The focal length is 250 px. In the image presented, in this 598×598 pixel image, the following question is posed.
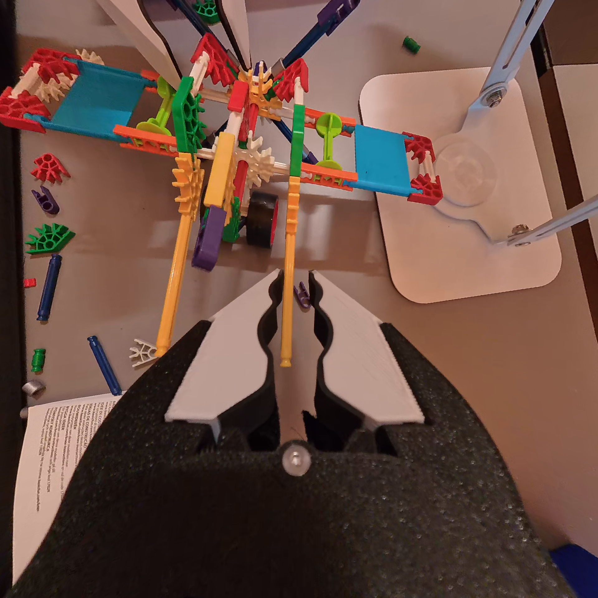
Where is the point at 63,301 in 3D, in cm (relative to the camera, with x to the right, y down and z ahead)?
(-19.7, 0.2, 20.9)

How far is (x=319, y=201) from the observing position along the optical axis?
0.234 meters

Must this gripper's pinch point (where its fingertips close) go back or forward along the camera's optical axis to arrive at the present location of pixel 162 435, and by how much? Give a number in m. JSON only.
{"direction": "back", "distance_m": 0.093}

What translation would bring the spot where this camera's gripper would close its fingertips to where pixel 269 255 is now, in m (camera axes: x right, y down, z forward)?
(-0.027, -0.024, 0.073)

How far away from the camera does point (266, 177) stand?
16.6 centimetres

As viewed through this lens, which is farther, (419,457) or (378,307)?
(378,307)

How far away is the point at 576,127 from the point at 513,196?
11.4 centimetres

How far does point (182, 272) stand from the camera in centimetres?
13.3

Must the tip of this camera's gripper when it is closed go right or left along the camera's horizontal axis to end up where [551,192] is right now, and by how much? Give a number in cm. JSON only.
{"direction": "right", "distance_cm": 25.1}

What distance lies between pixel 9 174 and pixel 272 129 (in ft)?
0.730

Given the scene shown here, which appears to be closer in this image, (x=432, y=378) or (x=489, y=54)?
(x=432, y=378)

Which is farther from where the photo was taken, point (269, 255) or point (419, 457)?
point (269, 255)

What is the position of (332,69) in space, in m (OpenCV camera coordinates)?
(0.033, -0.226, 0.247)

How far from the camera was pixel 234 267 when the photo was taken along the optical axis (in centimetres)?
22.2

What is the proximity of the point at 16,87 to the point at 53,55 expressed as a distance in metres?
0.033

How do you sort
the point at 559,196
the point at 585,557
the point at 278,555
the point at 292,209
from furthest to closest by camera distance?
the point at 559,196 → the point at 585,557 → the point at 292,209 → the point at 278,555

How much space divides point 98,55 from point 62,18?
55 mm

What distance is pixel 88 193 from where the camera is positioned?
0.720 ft

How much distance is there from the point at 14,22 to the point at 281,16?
0.244m

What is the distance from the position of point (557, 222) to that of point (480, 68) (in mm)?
206

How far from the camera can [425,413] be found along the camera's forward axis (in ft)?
0.211

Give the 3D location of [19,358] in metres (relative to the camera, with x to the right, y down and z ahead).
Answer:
(-0.217, 0.046, 0.195)

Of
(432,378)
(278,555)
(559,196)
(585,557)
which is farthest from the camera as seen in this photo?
(559,196)

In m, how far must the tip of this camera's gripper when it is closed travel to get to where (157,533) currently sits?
0.125

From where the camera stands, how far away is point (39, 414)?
0.621 feet

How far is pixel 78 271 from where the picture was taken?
0.213 m

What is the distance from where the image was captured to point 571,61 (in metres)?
0.267
